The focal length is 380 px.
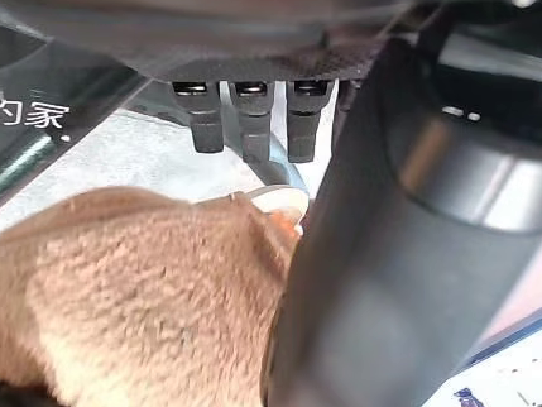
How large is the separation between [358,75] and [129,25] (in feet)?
0.157

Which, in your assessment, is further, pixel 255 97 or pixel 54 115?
pixel 54 115

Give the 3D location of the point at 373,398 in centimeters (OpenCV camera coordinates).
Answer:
(2.1, 3.9, 7.9)

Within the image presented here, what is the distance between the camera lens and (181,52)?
7.1cm

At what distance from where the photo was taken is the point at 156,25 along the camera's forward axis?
6.1 centimetres

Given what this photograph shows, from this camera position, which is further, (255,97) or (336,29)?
(255,97)

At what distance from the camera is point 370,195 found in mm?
60

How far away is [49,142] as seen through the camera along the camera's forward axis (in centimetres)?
32.2

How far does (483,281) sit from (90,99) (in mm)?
331

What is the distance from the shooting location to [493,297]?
62 millimetres

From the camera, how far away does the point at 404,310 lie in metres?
0.064

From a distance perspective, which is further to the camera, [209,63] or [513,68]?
[209,63]

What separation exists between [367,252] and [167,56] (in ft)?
0.175

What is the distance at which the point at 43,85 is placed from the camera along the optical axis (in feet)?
0.963

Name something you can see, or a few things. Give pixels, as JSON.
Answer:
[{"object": "cloth", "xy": [121, 306]}]

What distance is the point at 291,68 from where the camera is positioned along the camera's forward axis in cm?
8.3

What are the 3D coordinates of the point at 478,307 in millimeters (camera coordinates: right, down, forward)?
(33, 17, 63)

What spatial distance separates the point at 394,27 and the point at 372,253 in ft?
0.116
